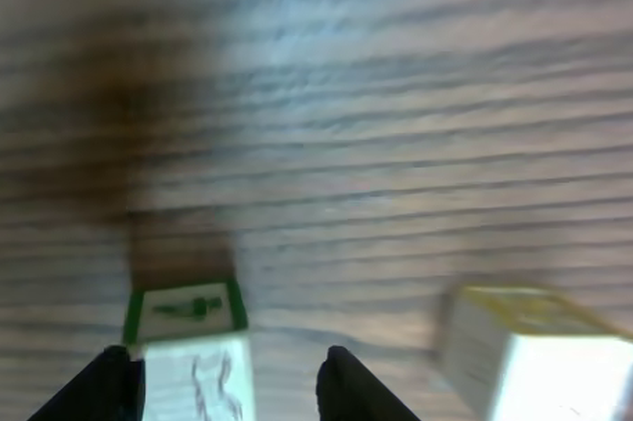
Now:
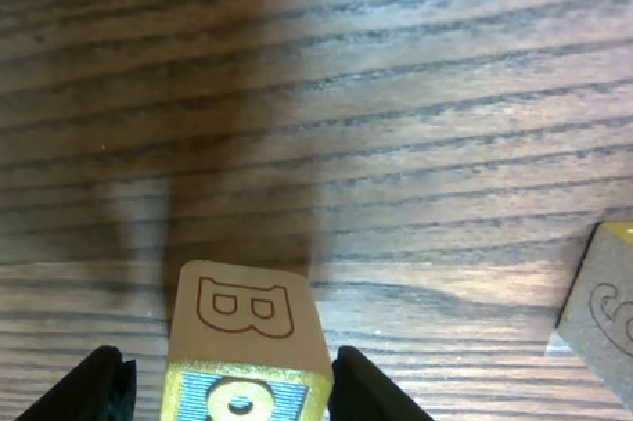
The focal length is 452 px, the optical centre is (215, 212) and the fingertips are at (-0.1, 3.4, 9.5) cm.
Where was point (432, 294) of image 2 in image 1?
[343, 337]
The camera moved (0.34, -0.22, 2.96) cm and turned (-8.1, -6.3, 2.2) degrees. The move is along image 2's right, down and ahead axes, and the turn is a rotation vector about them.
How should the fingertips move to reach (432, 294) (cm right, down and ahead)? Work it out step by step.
In image 1: (343, 337)
Lens distortion: small
Corrected for the turn = (343, 337) rotated by (8.1, 6.3, -2.2) degrees = (398, 268)
Parallax in x = 398 - 432 = -34 px
Pixels from centre = 398 - 215 = 183 px
Depth = (focal length * move right - pixels from centre * move ahead) / parallax = (452 * 0.34 - 183 * 2.96) / (-34) = (153.68 - 541.68) / (-34) = -388 / (-34) = 11.4 cm
Right of the camera = (x - centre x) * depth / focal length = (432 - 215) * 11.4 / 452 = 5.5 cm
Down from the camera = (y - centre y) * depth / focal length = (294 - 212) * 11.4 / 452 = 2.1 cm
Offset = (right, down, depth) - fingertips = (5.5, 2.1, 11.4) - (-0.1, 3.4, 9.5) = (5.6, -1.3, 1.9) cm
Between the fingers? no
